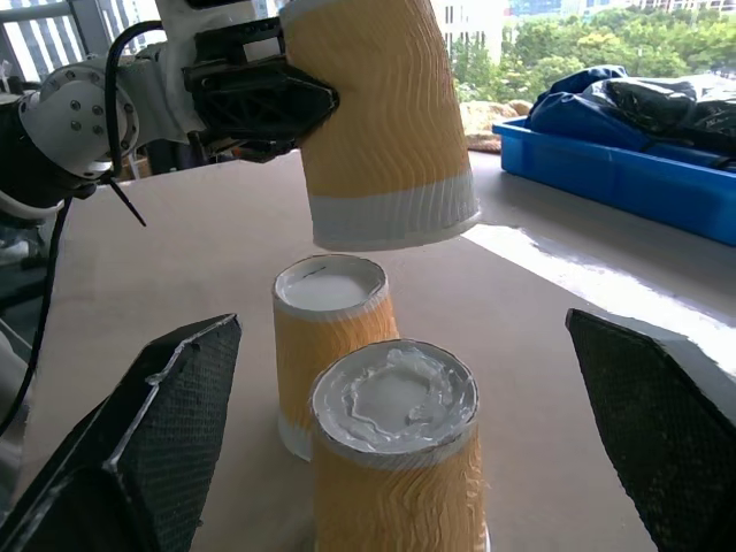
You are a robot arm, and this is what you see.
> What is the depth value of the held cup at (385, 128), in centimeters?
It's 18.6 cm away.
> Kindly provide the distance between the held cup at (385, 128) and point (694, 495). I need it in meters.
Just about 0.157 m.
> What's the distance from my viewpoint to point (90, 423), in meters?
Point (90, 423) sits about 0.062 m away.
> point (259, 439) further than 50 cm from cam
no
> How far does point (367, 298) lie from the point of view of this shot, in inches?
Its depth is about 7.7 in.
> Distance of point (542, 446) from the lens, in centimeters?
Maybe 20.9 cm.
